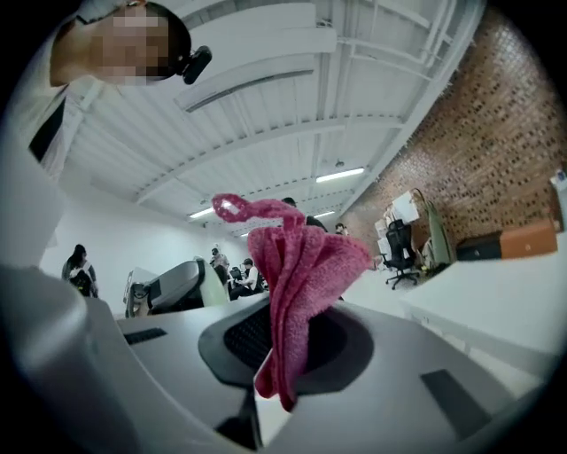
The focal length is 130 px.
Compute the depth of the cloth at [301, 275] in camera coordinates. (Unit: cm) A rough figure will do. About 8 centimeters from the camera.
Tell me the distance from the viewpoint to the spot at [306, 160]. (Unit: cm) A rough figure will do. It's 276 centimeters away.
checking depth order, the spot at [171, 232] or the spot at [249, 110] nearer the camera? The spot at [249, 110] is nearer the lens.
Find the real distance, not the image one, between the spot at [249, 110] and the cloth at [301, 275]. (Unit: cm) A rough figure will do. Roughly 216 centimeters in a straight line.
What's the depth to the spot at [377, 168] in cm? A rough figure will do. Roughly 294 centimeters from the viewpoint.
